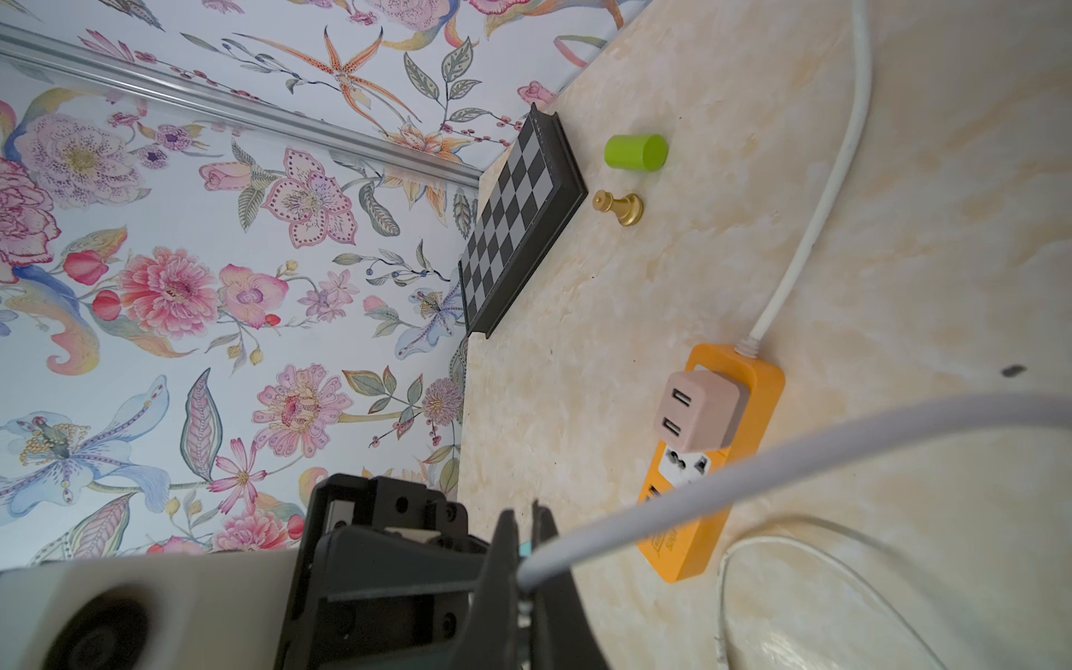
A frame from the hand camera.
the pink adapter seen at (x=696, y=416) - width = 5 cm.
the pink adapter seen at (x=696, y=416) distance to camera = 21 cm.
